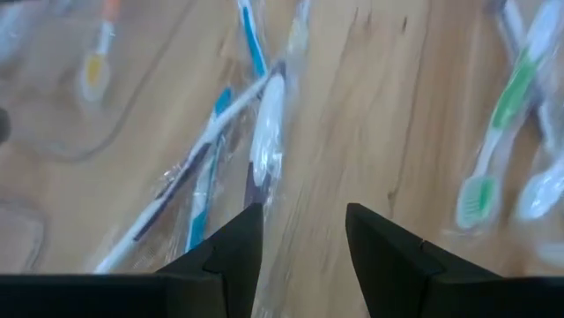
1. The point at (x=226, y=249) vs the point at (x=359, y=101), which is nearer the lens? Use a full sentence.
When the point at (x=226, y=249) and the point at (x=359, y=101) are compared by distance to the camera, the closer is the point at (x=226, y=249).
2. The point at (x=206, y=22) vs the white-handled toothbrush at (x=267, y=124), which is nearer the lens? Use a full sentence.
When the point at (x=206, y=22) and the white-handled toothbrush at (x=267, y=124) are compared by distance to the camera, the closer is the white-handled toothbrush at (x=267, y=124).
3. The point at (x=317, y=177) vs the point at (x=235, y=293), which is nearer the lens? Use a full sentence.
When the point at (x=317, y=177) and the point at (x=235, y=293) are compared by distance to the camera, the closer is the point at (x=235, y=293).
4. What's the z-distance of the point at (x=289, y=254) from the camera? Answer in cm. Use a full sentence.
The estimated depth of the point at (x=289, y=254) from the camera is 15.2 centimetres.
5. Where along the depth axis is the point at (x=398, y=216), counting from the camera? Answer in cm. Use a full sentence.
From the lens, the point at (x=398, y=216) is about 16.0 centimetres away.
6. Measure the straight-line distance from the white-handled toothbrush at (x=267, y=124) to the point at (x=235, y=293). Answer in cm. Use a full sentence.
The Euclidean distance from the white-handled toothbrush at (x=267, y=124) to the point at (x=235, y=293) measures 12.6 centimetres.
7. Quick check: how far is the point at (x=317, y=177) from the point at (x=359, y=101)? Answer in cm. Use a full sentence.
The point at (x=359, y=101) lies at a distance from the point at (x=317, y=177) of about 6.0 centimetres.
